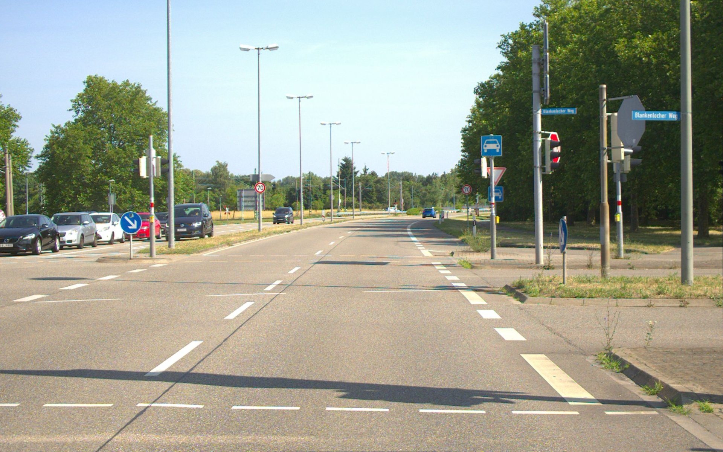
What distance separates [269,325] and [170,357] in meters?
3.60

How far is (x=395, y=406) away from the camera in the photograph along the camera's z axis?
32.8 feet

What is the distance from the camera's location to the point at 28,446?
26.8ft

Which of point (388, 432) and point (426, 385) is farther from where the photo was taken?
point (426, 385)

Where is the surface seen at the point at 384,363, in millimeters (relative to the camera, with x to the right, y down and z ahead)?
(253, 1392, 12754)

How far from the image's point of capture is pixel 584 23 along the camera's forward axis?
3038 inches

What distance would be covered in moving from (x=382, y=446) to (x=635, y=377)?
4238mm

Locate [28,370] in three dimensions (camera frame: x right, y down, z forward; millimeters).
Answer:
(-3072, 1375, 12005)

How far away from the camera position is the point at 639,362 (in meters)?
12.3

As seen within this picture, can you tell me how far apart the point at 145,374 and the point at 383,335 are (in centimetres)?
431

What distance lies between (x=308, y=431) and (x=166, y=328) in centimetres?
756

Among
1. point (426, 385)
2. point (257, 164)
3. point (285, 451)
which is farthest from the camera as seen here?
point (257, 164)

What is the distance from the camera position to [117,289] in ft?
75.8

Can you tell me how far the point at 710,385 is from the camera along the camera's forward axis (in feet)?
34.8

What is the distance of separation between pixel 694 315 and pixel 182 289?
9460 millimetres

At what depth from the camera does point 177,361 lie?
12590 millimetres

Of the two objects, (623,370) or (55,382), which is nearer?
(55,382)

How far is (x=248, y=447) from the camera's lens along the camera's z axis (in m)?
8.15

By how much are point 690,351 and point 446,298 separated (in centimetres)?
844

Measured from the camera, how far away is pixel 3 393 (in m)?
10.6

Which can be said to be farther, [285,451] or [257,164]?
[257,164]

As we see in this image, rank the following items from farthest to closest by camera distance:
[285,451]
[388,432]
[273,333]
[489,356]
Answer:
[273,333] → [489,356] → [388,432] → [285,451]

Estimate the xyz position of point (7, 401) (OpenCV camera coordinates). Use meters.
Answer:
(-2.76, 1.40, 10.13)
